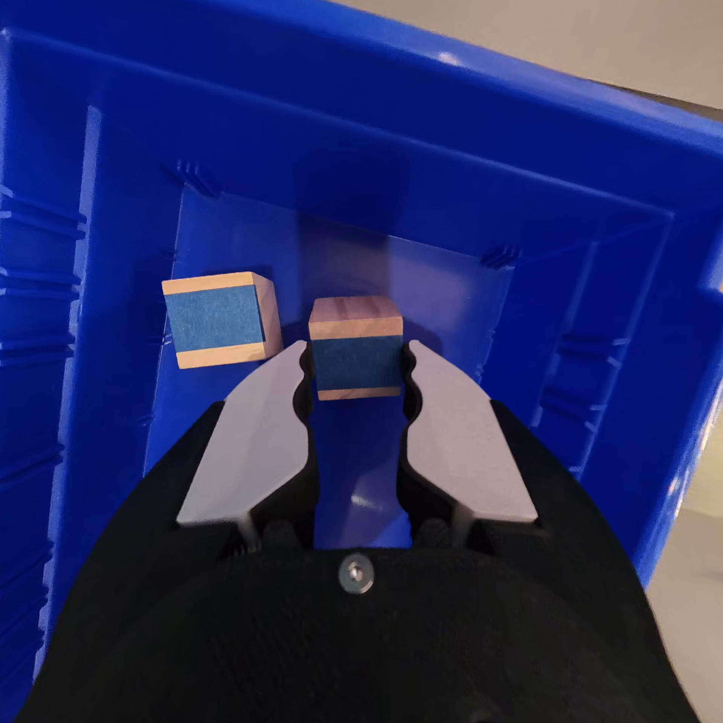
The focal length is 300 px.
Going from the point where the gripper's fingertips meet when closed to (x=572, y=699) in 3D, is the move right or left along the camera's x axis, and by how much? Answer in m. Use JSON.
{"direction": "right", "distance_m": 0.028}

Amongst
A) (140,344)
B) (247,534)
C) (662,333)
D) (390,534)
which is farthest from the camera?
(390,534)

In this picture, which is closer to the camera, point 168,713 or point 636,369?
point 168,713

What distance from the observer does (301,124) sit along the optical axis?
94mm

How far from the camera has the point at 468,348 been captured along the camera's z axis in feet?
0.574

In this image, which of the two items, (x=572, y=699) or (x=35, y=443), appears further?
(x=35, y=443)

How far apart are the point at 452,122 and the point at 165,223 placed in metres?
0.141

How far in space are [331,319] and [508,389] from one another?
95 millimetres

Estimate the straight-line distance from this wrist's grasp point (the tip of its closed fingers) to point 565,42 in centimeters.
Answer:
19.0

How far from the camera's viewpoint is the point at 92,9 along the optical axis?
71mm

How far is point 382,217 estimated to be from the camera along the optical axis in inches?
5.70

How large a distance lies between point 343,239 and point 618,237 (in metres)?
0.119

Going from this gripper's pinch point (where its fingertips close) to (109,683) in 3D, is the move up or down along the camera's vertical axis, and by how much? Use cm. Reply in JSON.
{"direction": "down", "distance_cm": 4.8}

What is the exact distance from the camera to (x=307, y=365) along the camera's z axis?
12.4cm

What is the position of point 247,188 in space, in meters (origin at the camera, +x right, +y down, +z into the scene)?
(-0.056, -0.084, 0.148)

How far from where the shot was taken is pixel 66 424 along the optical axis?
0.126 metres

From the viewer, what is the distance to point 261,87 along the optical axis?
8.3 cm

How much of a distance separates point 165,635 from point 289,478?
0.031m

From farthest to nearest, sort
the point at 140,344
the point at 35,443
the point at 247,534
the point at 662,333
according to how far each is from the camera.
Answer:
the point at 140,344 → the point at 35,443 → the point at 662,333 → the point at 247,534

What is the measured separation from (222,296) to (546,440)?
0.147 metres

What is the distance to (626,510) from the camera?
0.296ft

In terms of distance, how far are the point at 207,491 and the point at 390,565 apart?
4.2 centimetres

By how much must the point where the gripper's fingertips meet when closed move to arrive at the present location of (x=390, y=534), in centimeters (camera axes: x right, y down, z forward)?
(1.9, 11.6, 4.6)

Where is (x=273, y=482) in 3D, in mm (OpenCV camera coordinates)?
(-20, 28, 69)

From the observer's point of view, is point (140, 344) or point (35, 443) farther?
point (140, 344)

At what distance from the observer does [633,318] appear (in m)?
0.100

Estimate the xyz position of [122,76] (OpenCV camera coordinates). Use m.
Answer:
(-0.071, -0.085, 0.090)
